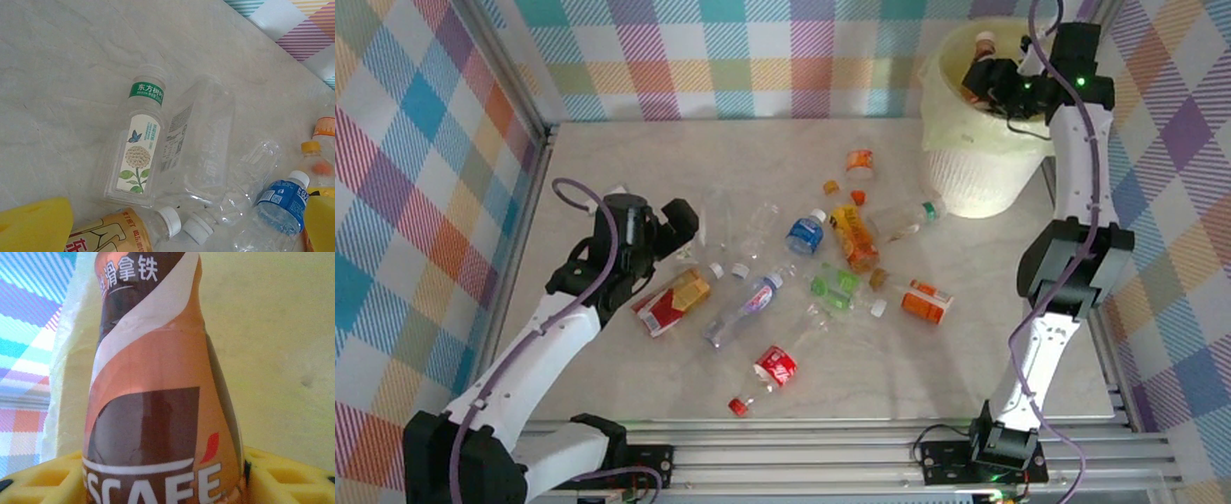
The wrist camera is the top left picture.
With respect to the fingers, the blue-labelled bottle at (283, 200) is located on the right.
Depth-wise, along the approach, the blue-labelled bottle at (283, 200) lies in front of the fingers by 16.1 centimetres.
